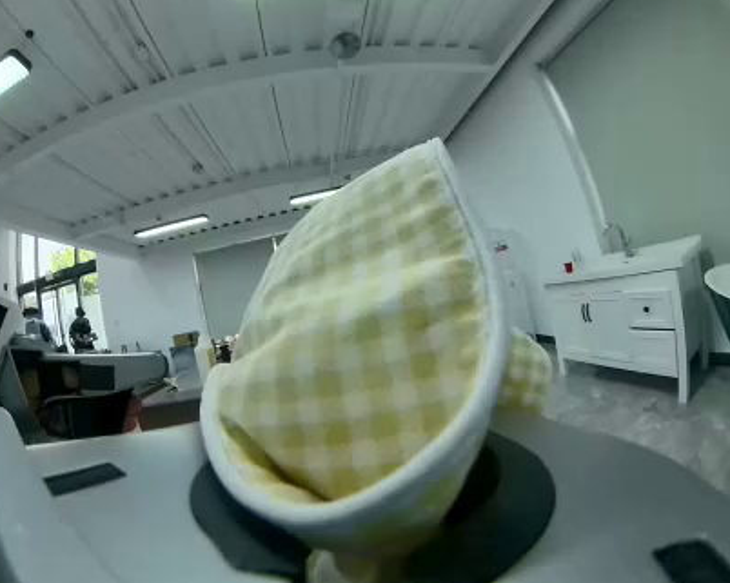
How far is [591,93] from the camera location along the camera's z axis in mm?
1347

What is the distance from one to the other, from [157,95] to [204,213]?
2.60 m

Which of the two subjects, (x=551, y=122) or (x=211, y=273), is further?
(x=211, y=273)

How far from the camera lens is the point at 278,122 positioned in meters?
2.45

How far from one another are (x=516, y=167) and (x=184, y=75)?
3006 millimetres

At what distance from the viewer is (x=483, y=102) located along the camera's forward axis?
93.69 inches

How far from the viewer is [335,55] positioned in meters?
1.34

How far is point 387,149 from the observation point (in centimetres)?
357.8

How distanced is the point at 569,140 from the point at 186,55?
2.99m

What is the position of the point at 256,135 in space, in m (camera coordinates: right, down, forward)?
(-1.184, -1.640, 2.559)

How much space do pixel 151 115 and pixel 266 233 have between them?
3.00 m

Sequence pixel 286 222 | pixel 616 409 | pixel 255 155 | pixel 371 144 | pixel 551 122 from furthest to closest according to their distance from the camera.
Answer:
pixel 286 222 → pixel 371 144 → pixel 255 155 → pixel 551 122 → pixel 616 409

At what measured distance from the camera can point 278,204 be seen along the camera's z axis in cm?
432.7

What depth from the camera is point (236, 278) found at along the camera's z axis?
16.059 ft

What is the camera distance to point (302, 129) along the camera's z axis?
8.757ft

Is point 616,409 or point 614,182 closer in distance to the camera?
point 616,409

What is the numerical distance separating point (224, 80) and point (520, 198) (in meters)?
2.78

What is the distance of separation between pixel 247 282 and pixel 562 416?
496.5 centimetres

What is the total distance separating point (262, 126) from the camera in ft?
7.97

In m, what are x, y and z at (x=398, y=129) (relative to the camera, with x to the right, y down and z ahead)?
(0.412, -2.041, 3.087)

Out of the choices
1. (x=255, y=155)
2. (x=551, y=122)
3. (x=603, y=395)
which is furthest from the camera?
(x=255, y=155)

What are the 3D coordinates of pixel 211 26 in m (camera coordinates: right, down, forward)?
(-1.037, -1.663, 1.167)
